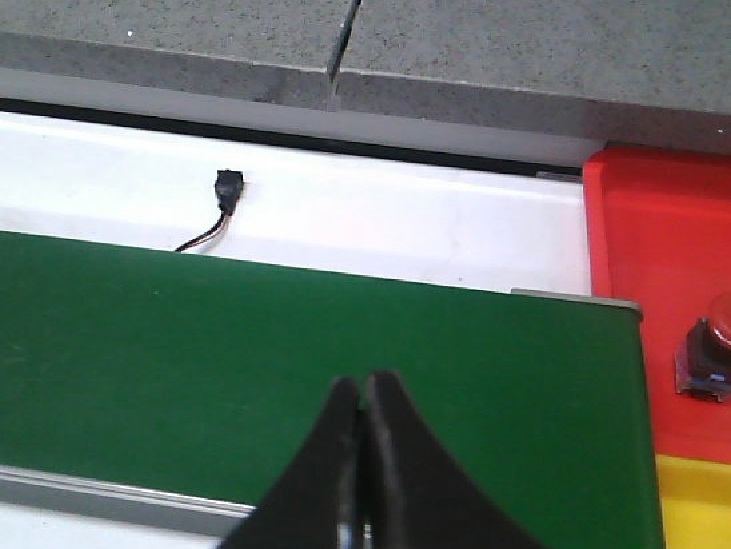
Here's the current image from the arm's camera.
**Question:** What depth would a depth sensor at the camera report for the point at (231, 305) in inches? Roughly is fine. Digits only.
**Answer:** 16

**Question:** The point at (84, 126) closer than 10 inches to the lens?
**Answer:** No.

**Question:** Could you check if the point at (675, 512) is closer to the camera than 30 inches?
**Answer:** Yes.

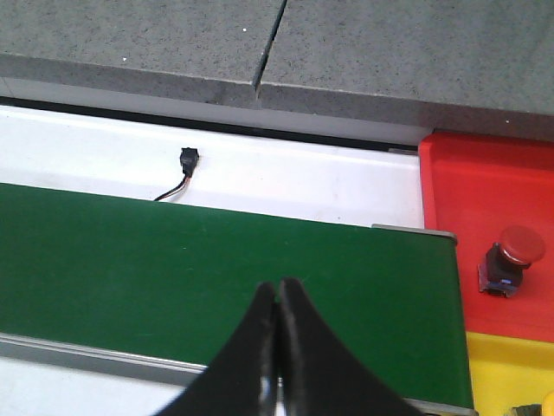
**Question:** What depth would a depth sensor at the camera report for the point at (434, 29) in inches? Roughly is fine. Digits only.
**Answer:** 22

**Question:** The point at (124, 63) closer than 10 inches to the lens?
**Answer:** No.

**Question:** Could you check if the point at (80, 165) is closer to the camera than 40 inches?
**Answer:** Yes.

